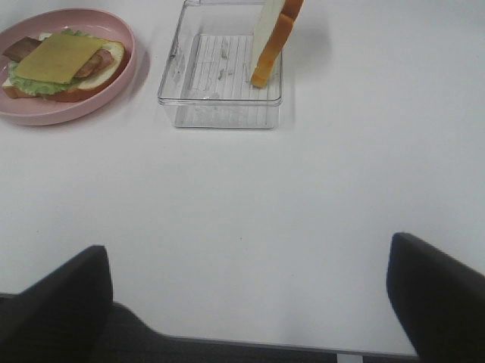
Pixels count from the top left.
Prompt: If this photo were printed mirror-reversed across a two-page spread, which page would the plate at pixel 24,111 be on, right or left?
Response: right

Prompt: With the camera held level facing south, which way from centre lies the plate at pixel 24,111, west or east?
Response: east

